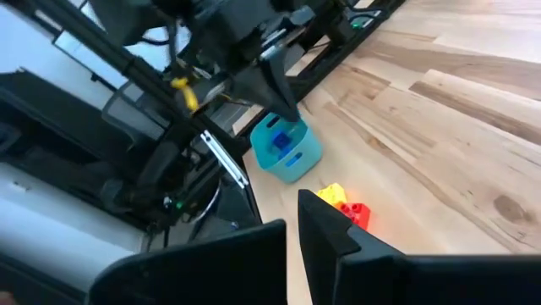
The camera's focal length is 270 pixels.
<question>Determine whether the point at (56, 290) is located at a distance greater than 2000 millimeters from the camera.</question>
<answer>yep</answer>
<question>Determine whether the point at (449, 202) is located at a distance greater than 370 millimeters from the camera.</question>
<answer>nope</answer>
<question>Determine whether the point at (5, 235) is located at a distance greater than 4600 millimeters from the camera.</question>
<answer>nope</answer>
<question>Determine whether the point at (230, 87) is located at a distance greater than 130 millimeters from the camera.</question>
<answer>yep</answer>
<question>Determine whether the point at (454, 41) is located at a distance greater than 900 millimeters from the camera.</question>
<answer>nope</answer>
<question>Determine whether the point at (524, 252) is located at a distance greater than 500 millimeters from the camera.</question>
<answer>nope</answer>
